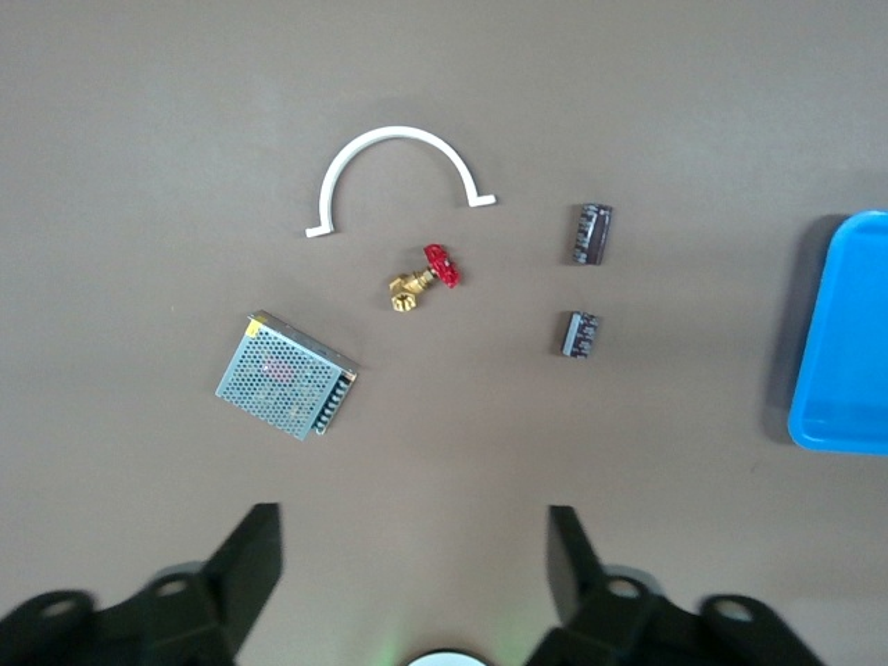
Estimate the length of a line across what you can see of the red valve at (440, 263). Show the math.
Physical size ≈ 4.8 cm
Opposite edges: (429, 246), (455, 285)
Size in pixels = √((455 - 429)² + (285 - 246)²) = 47 px
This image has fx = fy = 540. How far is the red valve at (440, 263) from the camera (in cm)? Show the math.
Depth = focal length · physical size / size in pixels = 540 · 4.8 / 47 = 55.1 cm
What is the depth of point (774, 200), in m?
0.57
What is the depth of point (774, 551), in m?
0.67
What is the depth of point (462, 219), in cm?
57.7
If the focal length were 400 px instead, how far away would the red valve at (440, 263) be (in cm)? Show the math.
Depth = focal length · physical size / size in pixels = 400 · 4.8 / 47 = 40.9 cm
